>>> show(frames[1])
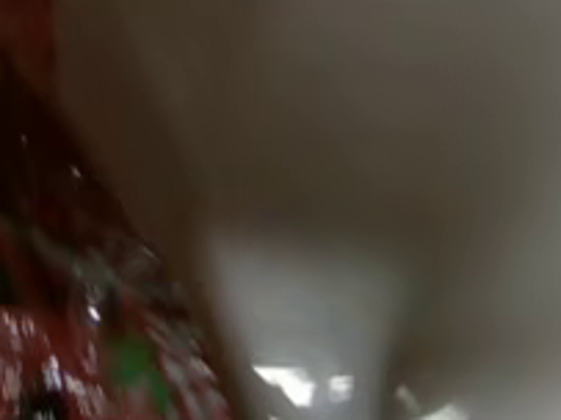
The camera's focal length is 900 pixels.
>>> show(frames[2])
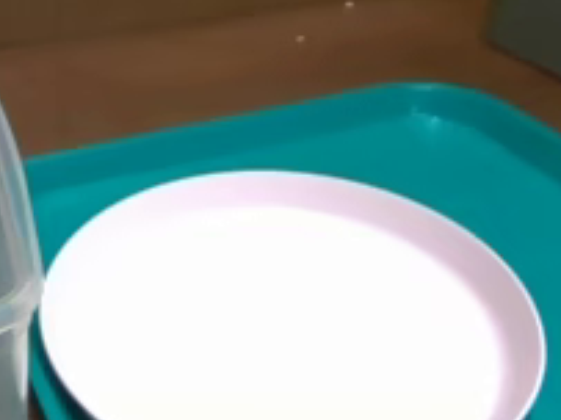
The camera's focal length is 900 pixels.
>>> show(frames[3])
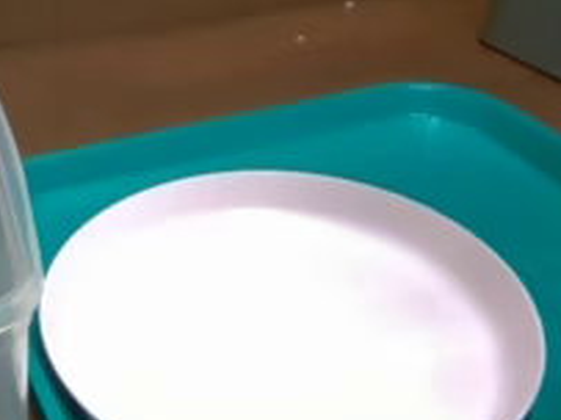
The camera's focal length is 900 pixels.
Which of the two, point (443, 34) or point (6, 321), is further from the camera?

Probably point (443, 34).

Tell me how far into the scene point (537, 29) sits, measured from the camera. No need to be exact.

Looks like 0.61 m.

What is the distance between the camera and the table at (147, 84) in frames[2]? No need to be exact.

0.56 m from the camera.

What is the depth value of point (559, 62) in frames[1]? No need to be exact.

Approximately 0.10 m.

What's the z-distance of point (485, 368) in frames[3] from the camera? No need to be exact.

It's 0.36 m away.

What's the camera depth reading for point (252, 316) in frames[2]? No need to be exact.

About 0.37 m.

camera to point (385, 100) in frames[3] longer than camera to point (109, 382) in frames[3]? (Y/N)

Y.

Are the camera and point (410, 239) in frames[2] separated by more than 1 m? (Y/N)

N.

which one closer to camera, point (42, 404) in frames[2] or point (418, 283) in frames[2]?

Point (42, 404) in frames[2] is closer to the camera.

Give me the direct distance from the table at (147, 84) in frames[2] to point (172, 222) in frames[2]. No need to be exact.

approx 0.18 m

